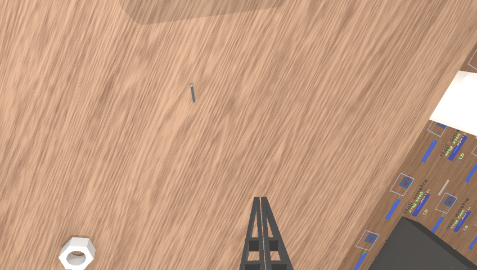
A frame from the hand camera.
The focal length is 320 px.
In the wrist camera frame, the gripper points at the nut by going down.
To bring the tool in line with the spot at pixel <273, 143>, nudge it right.
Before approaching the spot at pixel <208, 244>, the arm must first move 2.1 in to the left and 9.3 in down.
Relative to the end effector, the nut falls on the left.
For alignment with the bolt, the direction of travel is left.
